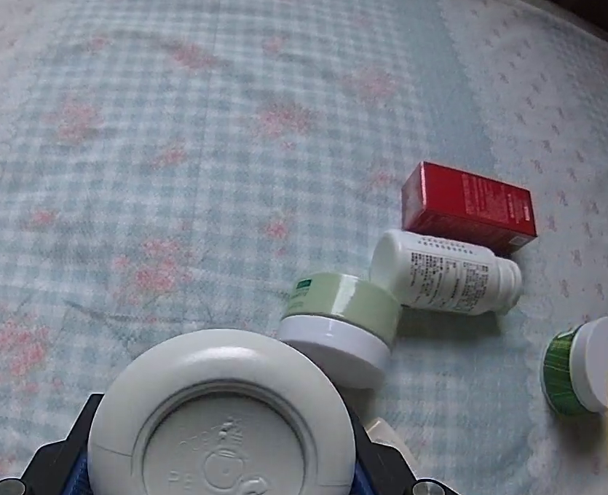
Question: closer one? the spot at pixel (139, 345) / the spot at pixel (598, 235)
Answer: spot at pixel (139, 345)

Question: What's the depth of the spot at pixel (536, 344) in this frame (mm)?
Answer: 319

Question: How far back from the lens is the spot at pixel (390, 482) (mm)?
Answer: 85

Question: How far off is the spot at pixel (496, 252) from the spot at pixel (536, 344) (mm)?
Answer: 80

